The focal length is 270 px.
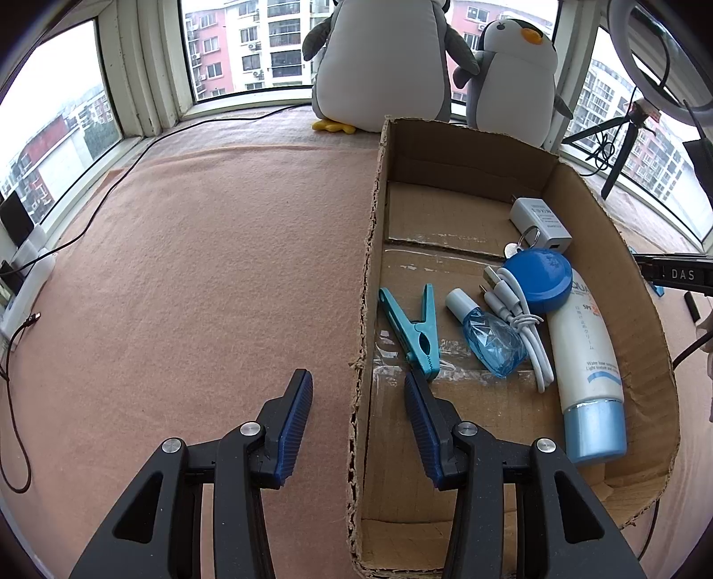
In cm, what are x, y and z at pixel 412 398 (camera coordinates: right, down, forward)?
(2.2, 3.9, 10.5)

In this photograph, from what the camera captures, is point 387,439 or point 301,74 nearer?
point 387,439

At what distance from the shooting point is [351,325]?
15.0 centimetres

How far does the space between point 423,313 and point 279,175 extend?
188mm

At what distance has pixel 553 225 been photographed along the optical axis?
16.6 centimetres

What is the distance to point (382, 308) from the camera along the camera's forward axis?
14.8cm

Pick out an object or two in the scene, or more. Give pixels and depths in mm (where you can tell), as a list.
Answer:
- sunscreen tube (584, 352): 106 mm
- teal clothespin (417, 330): 131 mm
- white charger (542, 223): 166 mm
- white cable (522, 321)
- small blue bottle (490, 339): 127 mm
- round blue case (542, 281): 138 mm

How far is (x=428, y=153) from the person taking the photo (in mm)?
198

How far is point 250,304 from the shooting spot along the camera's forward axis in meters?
0.15

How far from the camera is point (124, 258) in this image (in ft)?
0.57

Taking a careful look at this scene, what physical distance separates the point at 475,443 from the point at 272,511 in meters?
0.10

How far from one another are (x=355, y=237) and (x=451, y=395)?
0.12 meters

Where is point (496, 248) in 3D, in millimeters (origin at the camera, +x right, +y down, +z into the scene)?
(103, -41, 182)

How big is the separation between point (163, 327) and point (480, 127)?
0.41 metres

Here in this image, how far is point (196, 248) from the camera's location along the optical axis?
7.06 inches

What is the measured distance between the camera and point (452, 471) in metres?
0.06

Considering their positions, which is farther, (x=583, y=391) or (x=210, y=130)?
(x=210, y=130)

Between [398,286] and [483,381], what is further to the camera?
[398,286]
